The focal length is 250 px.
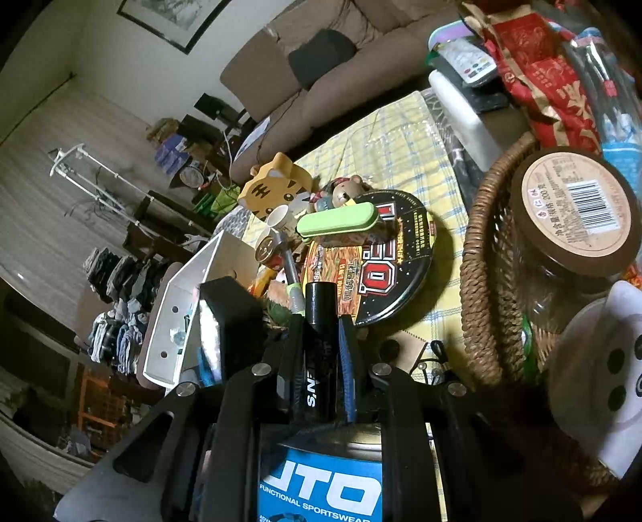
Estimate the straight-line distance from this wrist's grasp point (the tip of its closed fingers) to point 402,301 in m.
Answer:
0.101

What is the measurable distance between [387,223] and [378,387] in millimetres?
208

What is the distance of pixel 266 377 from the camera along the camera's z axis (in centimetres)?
7.1

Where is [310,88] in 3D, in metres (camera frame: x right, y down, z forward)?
(-0.050, -0.942, 1.134)

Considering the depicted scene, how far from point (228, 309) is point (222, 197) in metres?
1.645

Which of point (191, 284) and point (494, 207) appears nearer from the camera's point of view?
point (494, 207)

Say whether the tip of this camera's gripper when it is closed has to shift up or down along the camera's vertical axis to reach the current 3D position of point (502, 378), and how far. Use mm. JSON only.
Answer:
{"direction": "down", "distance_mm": 33}

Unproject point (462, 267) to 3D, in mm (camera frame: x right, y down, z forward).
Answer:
(102, 6, 155)

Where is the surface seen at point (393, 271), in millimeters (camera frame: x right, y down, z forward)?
(68, 12, 223)

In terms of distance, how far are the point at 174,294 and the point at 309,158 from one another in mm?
572

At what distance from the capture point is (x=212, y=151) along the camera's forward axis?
4.234 ft

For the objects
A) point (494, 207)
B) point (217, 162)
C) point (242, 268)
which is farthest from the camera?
point (217, 162)

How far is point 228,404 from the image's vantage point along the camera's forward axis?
2.20 inches

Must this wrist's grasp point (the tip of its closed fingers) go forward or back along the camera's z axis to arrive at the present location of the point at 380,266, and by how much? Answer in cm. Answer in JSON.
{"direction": "forward", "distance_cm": 10.7}

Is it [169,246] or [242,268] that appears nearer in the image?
[242,268]

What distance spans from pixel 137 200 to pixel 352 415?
2009 mm

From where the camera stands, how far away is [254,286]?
0.394m

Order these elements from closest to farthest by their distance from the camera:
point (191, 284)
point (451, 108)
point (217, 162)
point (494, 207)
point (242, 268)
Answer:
1. point (494, 207)
2. point (451, 108)
3. point (242, 268)
4. point (191, 284)
5. point (217, 162)

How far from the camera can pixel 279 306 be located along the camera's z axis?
1.083 ft

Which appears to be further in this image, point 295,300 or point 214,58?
point 214,58

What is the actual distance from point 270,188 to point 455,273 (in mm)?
355

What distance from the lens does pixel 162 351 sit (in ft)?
1.931

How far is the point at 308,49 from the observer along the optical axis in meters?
0.979

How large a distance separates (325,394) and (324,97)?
1101 millimetres

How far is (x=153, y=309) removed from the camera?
1.108 m

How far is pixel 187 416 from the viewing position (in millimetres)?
51

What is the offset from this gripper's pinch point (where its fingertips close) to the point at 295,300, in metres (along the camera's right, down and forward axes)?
(-0.030, 0.014, 0.172)
